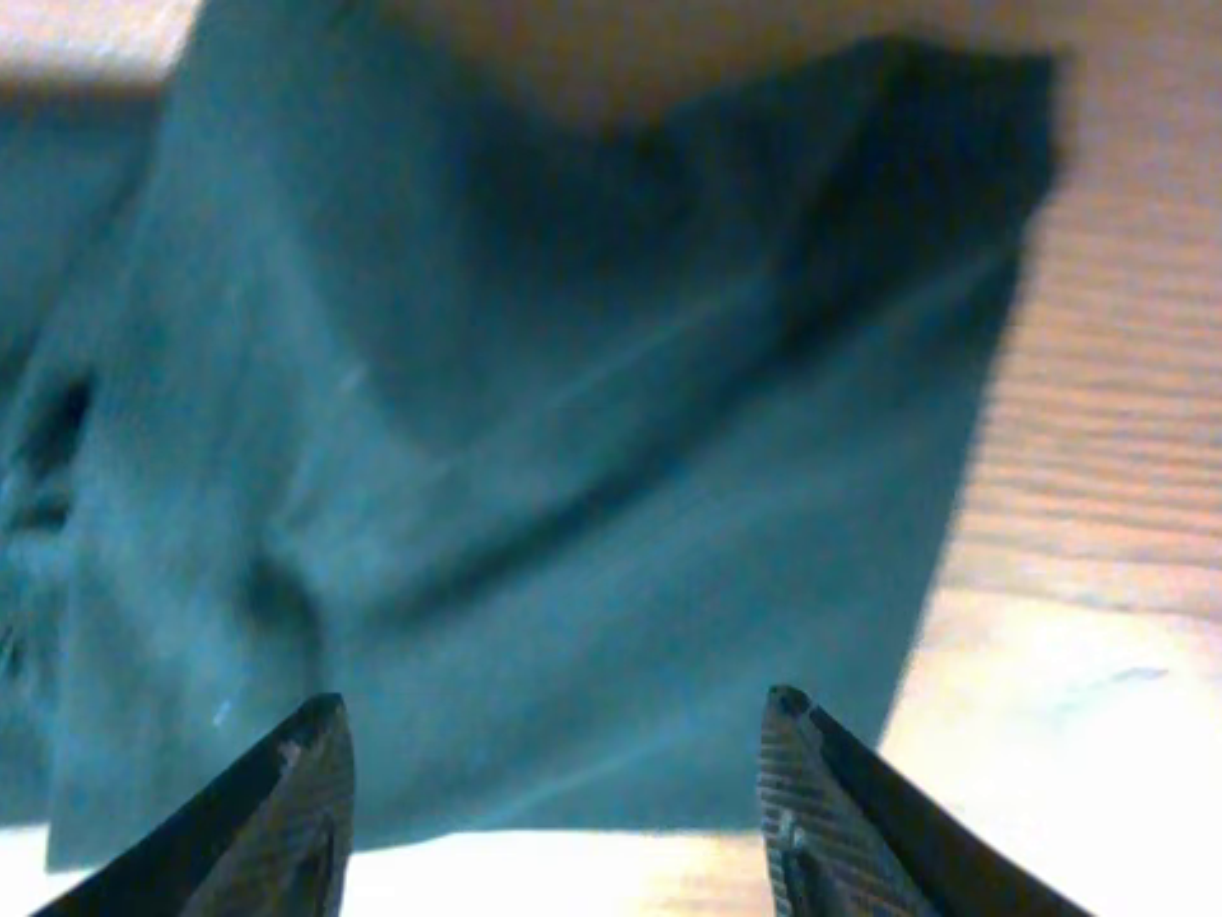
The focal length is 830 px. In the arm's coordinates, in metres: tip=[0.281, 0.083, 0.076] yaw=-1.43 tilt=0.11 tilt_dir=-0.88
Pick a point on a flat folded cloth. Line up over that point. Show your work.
Flat folded cloth: pixel (558, 431)
Where the gripper would land: (512, 467)
Gap right in the image ~ 0.009 m
Gap up in the image ~ 0.009 m
Image right, in the arm's axes = (cos(yaw), sin(yaw)) = (cos(-1.43), sin(-1.43)) = (0.140, -0.990)
Image up, in the arm's axes = (-sin(yaw), cos(yaw)) = (0.990, 0.140)
Move = gap right * image right + gap up * image up = 0.009 * (0.140, -0.990) + 0.009 * (0.990, 0.140) = (0.010, -0.008) m
Target = tip + move = (0.281, 0.083) + (0.010, -0.008) = (0.291, 0.075) m
Length of the move = sqrt(0.010**2 + (-0.008)**2) = 0.013 m
Lined up to begin with (within 0.02 m)? 0.013 < 0.02, so yes
